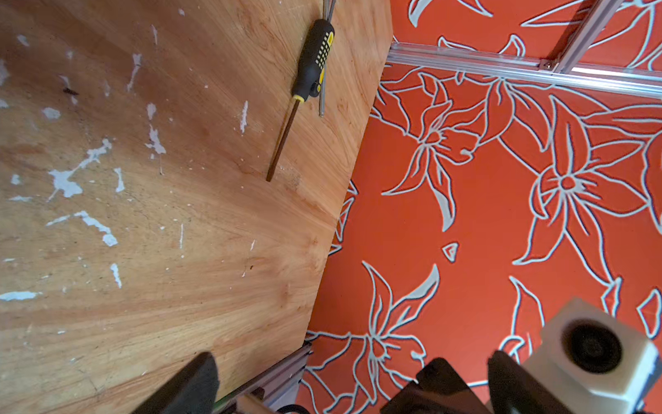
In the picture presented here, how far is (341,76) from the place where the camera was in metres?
0.46

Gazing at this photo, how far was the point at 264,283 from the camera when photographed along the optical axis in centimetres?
39.0

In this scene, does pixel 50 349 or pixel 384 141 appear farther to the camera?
pixel 384 141

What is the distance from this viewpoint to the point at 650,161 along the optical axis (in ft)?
1.73

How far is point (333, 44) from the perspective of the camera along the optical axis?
40.8cm

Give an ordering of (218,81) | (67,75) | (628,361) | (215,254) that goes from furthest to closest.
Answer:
(215,254)
(218,81)
(67,75)
(628,361)

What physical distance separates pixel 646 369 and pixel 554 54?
0.71 meters

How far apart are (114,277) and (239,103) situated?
6.42 inches

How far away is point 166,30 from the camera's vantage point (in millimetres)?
192

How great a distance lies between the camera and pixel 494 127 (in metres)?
0.64

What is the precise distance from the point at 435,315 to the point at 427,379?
0.49m

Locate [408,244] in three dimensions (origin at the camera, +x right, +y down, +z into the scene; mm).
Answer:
(186, 82, 646)

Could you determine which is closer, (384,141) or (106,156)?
(106,156)

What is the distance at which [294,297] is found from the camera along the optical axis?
49.7cm

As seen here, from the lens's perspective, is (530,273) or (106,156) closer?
(106,156)

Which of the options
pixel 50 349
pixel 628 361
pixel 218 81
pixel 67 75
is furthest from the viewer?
pixel 218 81

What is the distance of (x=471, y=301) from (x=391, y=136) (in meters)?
0.41

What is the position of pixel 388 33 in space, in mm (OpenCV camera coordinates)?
(136, -376, 638)

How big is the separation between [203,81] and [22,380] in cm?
20.4

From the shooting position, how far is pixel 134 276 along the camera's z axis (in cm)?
21.4

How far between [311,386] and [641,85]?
0.95 m

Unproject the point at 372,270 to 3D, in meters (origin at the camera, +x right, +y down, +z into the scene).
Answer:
(0.102, 0.142, 0.659)

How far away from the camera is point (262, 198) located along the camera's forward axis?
1.109ft
